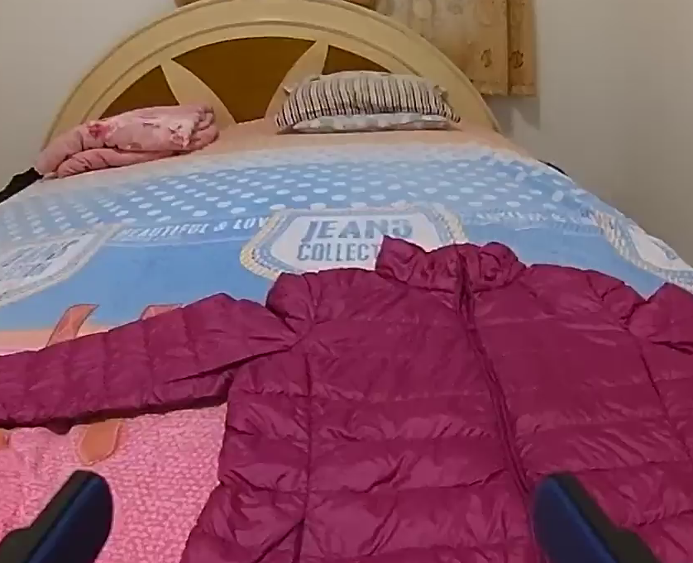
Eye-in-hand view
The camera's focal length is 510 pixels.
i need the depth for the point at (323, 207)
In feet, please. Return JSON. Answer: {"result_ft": 3.0}
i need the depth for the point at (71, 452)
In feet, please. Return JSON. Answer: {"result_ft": 1.2}
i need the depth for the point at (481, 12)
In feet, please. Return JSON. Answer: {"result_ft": 5.8}
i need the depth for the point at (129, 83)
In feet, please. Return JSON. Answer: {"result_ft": 6.0}
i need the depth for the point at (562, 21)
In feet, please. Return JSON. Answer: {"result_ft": 6.0}
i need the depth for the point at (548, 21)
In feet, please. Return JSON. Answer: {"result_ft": 6.0}
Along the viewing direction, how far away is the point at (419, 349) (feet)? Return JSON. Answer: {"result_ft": 1.5}
